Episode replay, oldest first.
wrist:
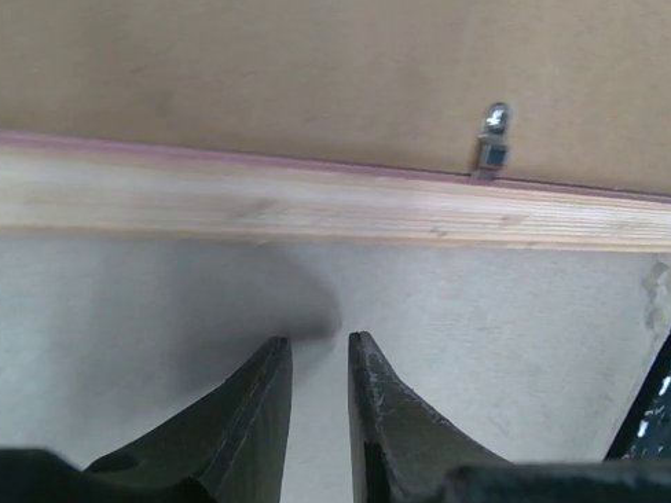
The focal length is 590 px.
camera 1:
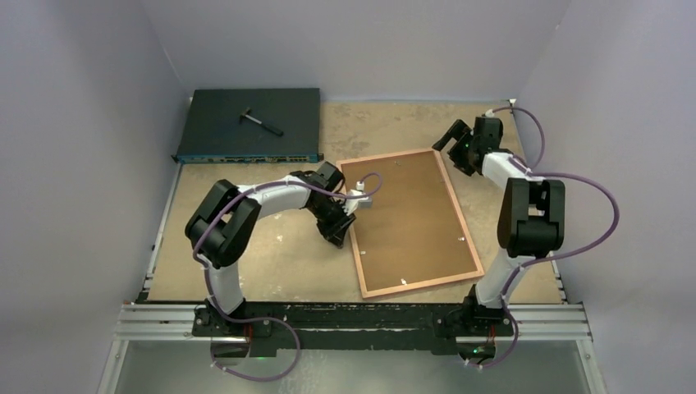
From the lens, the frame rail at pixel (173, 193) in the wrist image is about 0.122 meters away.
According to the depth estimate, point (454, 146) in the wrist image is 0.147 meters from the camera.
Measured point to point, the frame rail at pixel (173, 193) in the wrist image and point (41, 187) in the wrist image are 0.024 meters apart.
